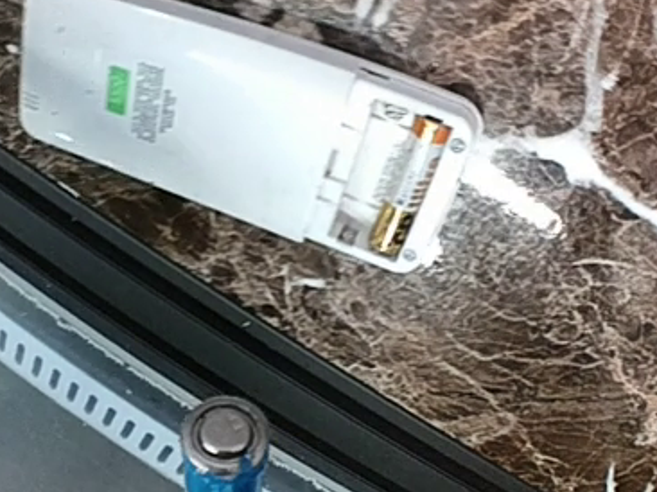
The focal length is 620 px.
What's the distance to pixel (582,162) from the camera position?
(a) 16 cm
(b) 10 cm
(c) 4 cm
(d) 6 cm
Answer:
a
What's the distance to pixel (302,360) from the camera position?
(a) 11 cm
(b) 23 cm
Answer:
b
What's the distance to pixel (514,358) from the camera position?
(a) 191 cm
(b) 20 cm
(c) 90 cm
(d) 43 cm
Answer:
b
